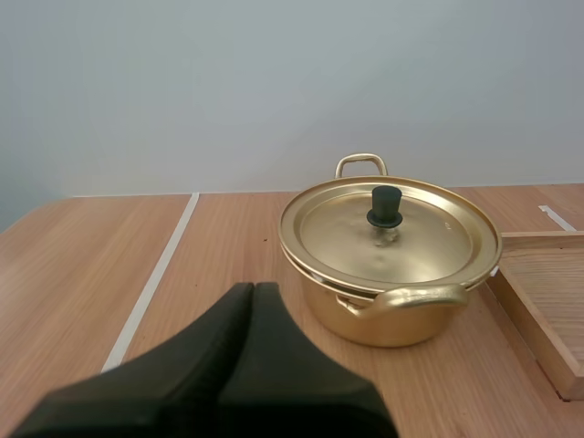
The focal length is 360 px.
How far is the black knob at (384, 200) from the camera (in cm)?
28.1
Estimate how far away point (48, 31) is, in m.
0.394
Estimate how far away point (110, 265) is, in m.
0.367
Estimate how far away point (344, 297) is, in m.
0.239
